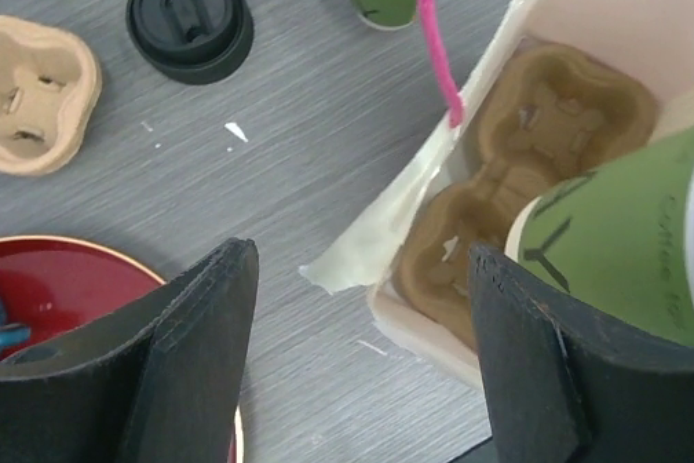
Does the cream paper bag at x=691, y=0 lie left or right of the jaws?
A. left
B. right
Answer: B
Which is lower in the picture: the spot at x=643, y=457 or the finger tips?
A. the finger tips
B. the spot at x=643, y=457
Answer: B
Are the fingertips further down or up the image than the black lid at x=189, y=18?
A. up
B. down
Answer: B
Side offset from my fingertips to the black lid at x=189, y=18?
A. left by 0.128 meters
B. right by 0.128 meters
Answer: A
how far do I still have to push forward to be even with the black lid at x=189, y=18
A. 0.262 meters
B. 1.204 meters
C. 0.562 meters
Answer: A
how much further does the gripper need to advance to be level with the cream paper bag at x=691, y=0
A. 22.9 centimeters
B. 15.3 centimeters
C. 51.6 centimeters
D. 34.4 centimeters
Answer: B
